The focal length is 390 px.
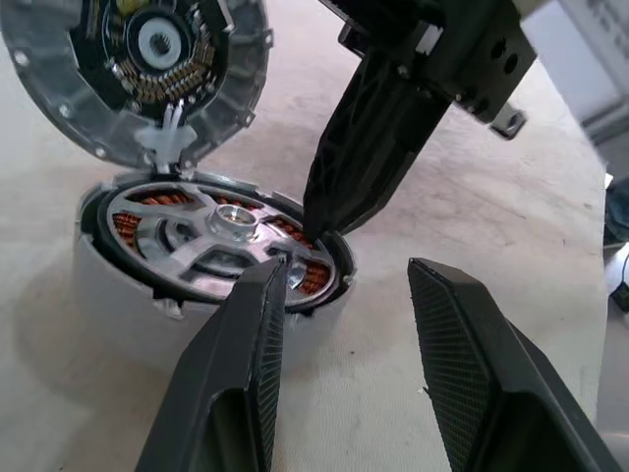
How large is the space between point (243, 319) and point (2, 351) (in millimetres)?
109

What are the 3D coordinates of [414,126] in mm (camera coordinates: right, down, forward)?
(35, -39, 131)

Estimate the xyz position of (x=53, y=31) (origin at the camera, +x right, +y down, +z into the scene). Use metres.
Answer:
(-0.072, -0.058, 0.105)

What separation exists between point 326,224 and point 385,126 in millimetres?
43

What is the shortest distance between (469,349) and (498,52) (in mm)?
94

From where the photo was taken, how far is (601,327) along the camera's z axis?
7.78 inches

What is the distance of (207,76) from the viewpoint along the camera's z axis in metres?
0.13

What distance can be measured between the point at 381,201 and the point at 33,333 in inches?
5.22

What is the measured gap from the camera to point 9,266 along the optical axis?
15.3 cm

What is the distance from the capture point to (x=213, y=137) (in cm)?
14.4

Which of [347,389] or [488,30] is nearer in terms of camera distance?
[488,30]

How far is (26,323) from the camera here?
136 mm

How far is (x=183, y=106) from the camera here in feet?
0.44

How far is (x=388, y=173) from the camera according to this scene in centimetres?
14.0

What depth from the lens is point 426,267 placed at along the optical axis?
3.87 inches

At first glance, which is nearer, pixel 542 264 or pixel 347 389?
pixel 347 389

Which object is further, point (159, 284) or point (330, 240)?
point (330, 240)

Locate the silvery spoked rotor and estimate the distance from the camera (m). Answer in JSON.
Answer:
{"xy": [211, 231], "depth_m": 0.128}
